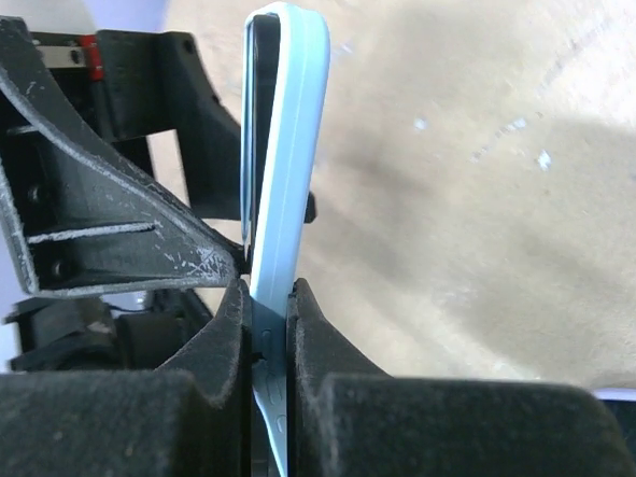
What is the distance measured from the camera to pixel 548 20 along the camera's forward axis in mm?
211

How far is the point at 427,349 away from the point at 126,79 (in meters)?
0.20

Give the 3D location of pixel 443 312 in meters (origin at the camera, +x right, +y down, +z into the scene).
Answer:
(0.064, 0.038, 0.247)

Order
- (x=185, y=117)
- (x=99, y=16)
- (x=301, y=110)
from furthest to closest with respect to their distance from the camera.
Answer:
(x=99, y=16)
(x=185, y=117)
(x=301, y=110)

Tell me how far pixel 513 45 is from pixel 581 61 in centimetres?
3.2

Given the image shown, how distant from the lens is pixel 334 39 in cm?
31.3

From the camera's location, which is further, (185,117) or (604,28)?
(185,117)

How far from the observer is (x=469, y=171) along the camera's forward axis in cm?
23.8

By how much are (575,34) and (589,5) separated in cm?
1.1

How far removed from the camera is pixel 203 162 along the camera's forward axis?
23.7 centimetres

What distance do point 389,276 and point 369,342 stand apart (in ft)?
0.14

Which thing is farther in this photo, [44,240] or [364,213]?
[364,213]

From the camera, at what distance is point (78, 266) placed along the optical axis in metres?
0.17

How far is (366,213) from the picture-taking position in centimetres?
28.9

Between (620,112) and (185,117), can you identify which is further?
(185,117)

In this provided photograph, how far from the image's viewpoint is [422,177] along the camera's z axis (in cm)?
25.9

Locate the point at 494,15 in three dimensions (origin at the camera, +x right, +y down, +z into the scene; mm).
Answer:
(84, -106, 230)

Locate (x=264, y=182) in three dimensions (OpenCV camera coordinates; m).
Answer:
(-0.013, -0.013, 0.108)

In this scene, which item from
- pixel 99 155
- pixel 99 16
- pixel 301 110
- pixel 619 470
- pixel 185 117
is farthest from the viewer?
pixel 99 16

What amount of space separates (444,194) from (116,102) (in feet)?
0.55

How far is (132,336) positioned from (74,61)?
0.27 meters

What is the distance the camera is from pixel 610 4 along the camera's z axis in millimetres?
194

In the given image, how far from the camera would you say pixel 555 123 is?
0.684 ft
